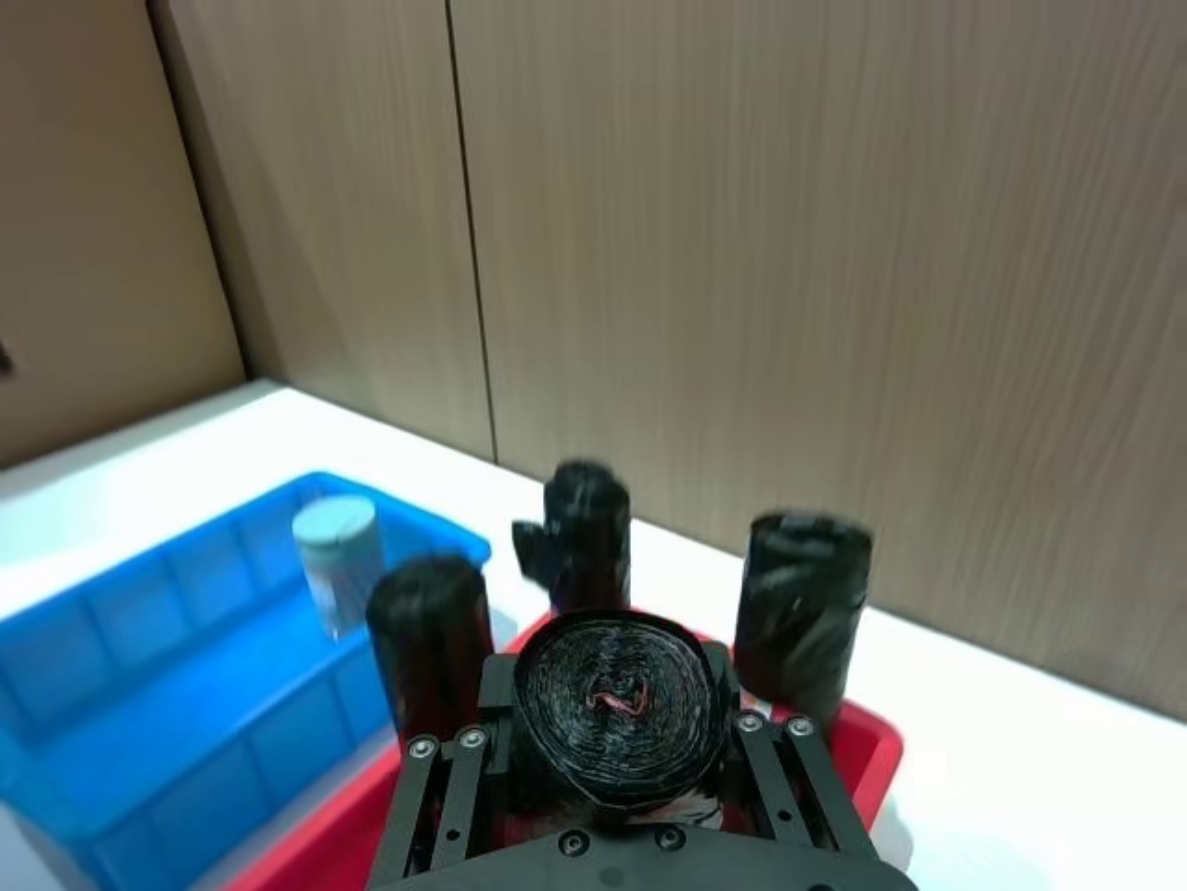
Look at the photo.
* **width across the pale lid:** 1.9 in
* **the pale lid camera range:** 17.3 in
